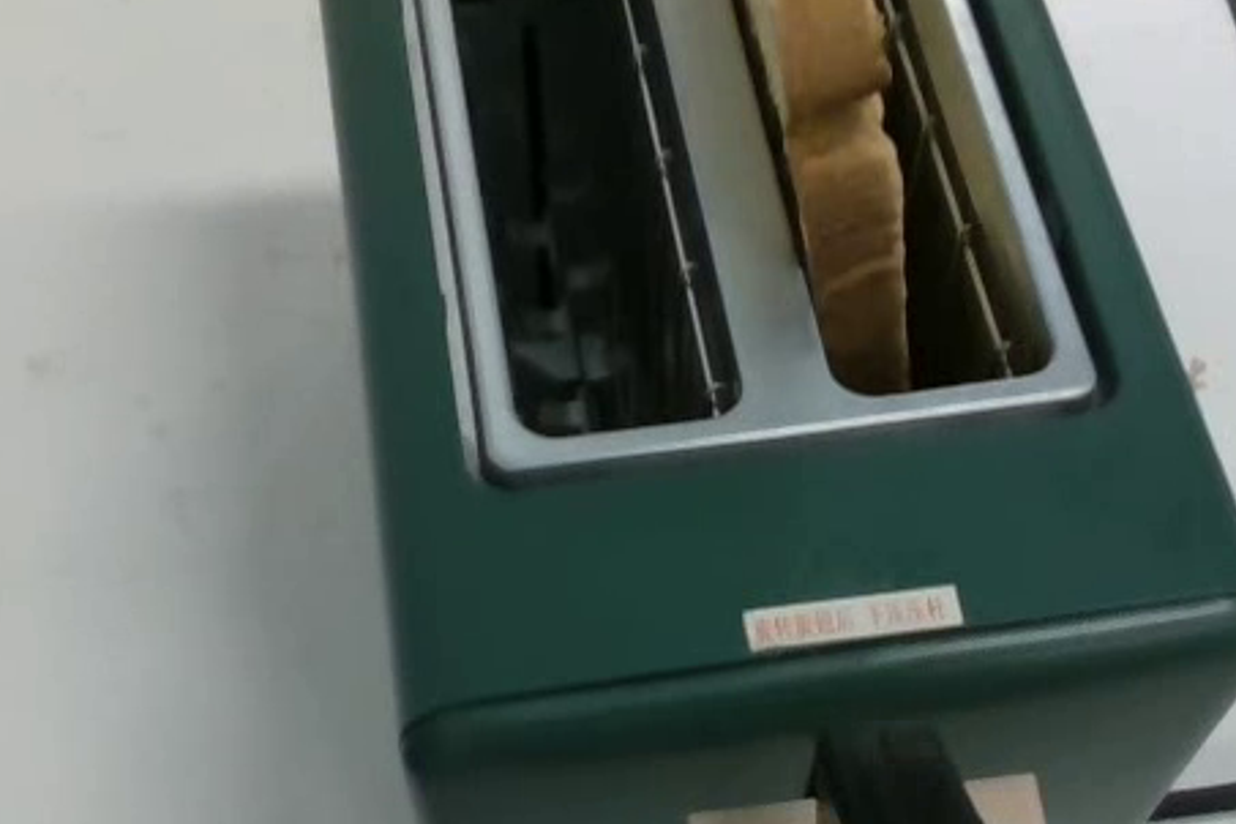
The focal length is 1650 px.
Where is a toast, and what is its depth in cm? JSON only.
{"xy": [841, 170], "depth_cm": 24.8}
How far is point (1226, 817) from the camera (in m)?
0.382
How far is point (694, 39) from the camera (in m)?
0.284
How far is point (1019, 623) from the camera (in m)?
0.228
